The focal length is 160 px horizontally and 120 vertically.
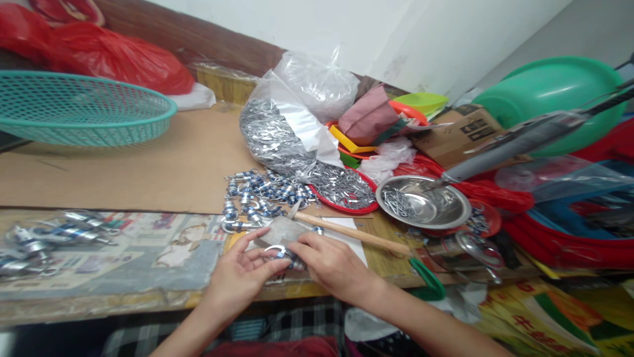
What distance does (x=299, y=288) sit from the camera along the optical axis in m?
0.249

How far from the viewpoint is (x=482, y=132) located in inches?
16.21

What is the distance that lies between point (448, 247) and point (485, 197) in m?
0.283

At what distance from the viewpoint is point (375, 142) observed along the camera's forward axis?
1.607 ft

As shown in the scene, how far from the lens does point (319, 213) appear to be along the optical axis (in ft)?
1.227

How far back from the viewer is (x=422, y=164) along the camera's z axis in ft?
1.718

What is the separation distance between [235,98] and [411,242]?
0.947 meters

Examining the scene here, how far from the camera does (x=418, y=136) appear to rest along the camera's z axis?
49.5 cm

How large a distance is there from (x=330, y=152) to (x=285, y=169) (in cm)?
15.4

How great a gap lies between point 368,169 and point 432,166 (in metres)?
0.199

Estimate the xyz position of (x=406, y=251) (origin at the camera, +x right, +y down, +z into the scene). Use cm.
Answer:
(19.0, 18.6, 30.8)

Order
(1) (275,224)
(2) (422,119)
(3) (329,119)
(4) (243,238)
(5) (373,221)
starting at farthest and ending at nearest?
1. (3) (329,119)
2. (2) (422,119)
3. (5) (373,221)
4. (1) (275,224)
5. (4) (243,238)

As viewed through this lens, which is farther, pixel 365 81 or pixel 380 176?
pixel 365 81

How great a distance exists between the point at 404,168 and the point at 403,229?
10.12 inches

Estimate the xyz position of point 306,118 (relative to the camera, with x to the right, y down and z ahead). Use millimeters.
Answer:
(-7, -234, 448)

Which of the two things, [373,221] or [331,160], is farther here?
[331,160]

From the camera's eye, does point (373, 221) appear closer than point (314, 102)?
Yes

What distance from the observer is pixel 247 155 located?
1.614 feet

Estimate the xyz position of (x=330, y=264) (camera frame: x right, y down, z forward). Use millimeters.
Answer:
(24, 123, 173)

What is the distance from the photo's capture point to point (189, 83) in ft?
1.753

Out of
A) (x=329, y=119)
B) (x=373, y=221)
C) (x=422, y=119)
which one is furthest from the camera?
(x=329, y=119)

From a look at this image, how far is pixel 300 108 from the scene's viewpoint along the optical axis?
0.443 meters

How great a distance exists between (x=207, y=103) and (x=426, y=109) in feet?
2.620
